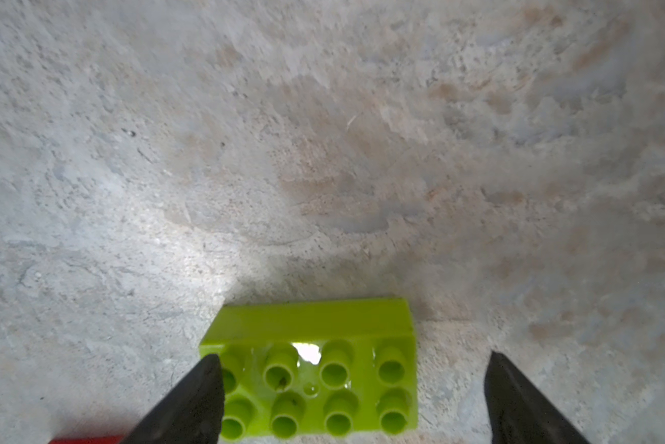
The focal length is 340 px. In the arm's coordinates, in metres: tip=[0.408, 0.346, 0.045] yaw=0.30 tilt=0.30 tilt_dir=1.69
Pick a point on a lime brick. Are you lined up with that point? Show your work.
Lime brick: at (315, 378)
Going straight down, the gripper lands at: (350, 351)
Offset right in the image ~ -0.011 m
Offset up in the image ~ -0.008 m
Image right, in the arm's axes = (cos(yaw), sin(yaw)) = (cos(0.30), sin(0.30)) = (0.955, 0.296)
Image up, in the arm's axes = (-sin(yaw), cos(yaw)) = (-0.296, 0.955)
Move = offset right * image right + offset up * image up = -0.011 * (0.955, 0.296) + (-0.008) * (-0.296, 0.955) = (-0.008, -0.011) m
New position = tip + move = (0.408, 0.346) + (-0.008, -0.011) = (0.400, 0.335) m
Distance to move = sqrt((-0.008)**2 + (-0.011)**2) = 0.014 m
Lined up (within 0.02 m)? 0.014 < 0.02, so yes
